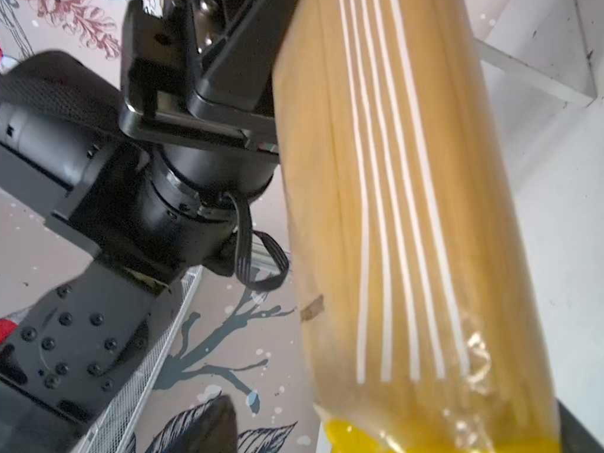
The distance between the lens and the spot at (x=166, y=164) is 20.4cm.
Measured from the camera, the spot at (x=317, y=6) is 12.3cm away.
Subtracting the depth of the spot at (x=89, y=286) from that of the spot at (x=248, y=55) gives -7.8cm.
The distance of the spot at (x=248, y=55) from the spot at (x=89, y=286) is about 13.9cm.
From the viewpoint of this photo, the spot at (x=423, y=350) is 7.6cm away.
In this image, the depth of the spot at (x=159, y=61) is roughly 16.1cm.
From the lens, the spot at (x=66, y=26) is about 71.6cm away.
